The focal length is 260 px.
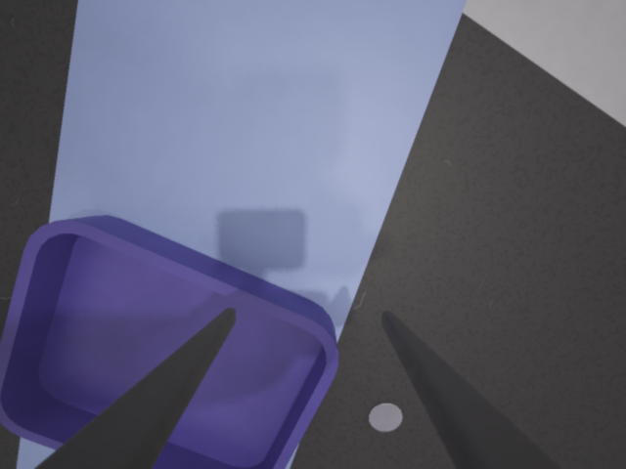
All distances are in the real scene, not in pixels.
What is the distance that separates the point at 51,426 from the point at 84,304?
0.089 meters

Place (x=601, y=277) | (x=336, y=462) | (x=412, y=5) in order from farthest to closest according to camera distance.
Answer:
(x=336, y=462), (x=601, y=277), (x=412, y=5)

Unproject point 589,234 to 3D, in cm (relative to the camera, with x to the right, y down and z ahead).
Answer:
(18.7, 0.0, 17.5)

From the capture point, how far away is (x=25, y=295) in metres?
0.157

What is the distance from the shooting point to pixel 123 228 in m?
0.164

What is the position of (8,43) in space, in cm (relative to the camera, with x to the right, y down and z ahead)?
(-18.5, -11.6, 15.7)

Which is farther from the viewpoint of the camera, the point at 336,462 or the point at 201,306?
the point at 336,462

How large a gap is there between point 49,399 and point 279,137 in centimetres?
26.0

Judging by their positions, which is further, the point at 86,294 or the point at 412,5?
the point at 86,294

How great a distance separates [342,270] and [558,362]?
17.8cm

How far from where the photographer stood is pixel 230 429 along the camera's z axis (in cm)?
20.2

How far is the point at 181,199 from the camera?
0.565ft

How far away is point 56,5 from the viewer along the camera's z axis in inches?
6.03

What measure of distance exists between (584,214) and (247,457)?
0.996 feet

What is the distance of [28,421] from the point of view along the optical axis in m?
0.180

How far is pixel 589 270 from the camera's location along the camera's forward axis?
0.590 ft

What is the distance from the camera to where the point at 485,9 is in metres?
0.908
